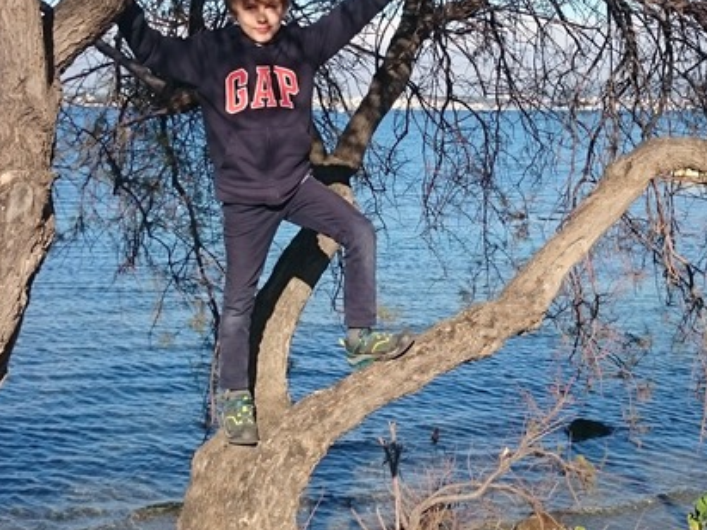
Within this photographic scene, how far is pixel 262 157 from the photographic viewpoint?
5.83 metres

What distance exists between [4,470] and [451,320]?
1197 centimetres

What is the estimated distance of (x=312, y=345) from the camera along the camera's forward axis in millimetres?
20926

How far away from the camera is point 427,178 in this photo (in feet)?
30.1

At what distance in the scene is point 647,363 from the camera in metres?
20.6

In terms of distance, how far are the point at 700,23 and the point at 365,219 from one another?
2.23 meters

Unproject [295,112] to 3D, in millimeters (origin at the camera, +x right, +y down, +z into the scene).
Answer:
(-260, -679, 5891)

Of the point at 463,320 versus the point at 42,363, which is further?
the point at 42,363

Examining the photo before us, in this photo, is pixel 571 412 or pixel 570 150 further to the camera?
pixel 571 412

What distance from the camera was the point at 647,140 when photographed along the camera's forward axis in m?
7.26

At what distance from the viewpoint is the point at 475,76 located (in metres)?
8.91

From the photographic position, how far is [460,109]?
1108 centimetres

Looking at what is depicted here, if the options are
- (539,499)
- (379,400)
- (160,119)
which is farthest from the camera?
(539,499)

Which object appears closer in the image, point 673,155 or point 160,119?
point 673,155

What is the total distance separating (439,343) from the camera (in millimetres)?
6381

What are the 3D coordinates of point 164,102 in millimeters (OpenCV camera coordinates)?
(-1079, -930, 7574)

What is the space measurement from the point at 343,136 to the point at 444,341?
1.61 m

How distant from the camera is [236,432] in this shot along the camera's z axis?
6291mm

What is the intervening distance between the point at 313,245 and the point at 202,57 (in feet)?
5.12

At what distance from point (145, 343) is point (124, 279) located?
450 cm

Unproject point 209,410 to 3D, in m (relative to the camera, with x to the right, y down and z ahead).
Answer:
(-0.99, 0.99, 9.16)

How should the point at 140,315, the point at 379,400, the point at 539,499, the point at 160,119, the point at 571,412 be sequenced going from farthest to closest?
the point at 140,315
the point at 571,412
the point at 539,499
the point at 160,119
the point at 379,400

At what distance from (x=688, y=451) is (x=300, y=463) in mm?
12193
